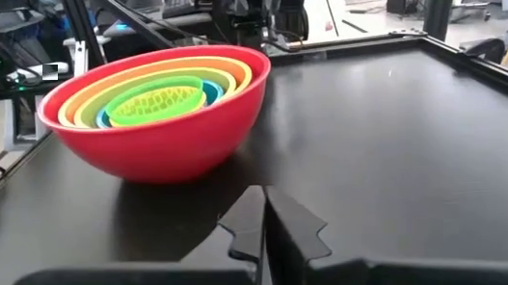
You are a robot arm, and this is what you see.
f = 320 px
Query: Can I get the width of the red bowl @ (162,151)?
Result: 19 centimetres
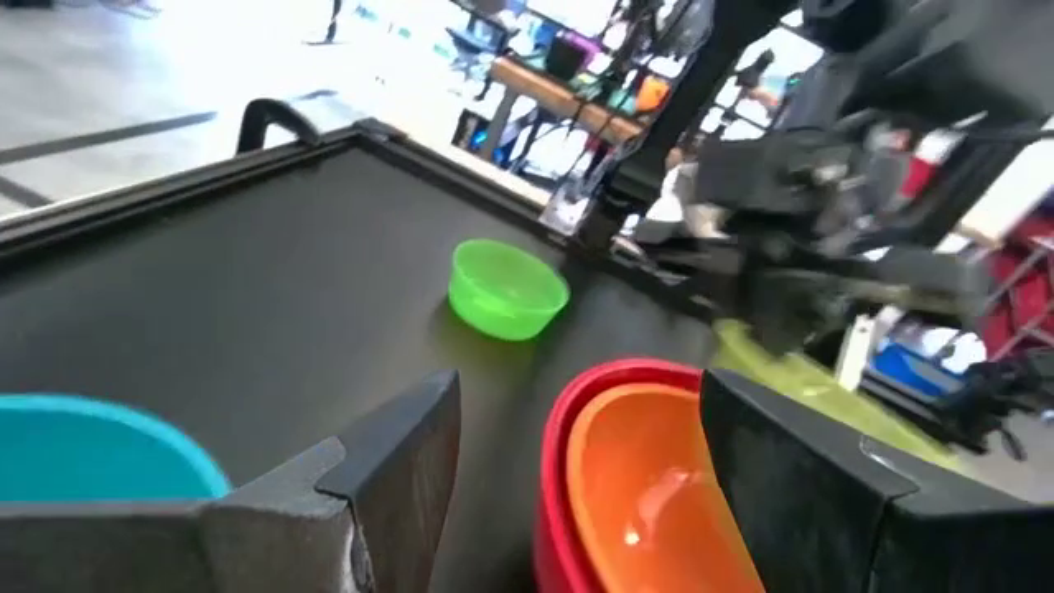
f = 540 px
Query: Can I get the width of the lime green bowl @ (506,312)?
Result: 11 centimetres
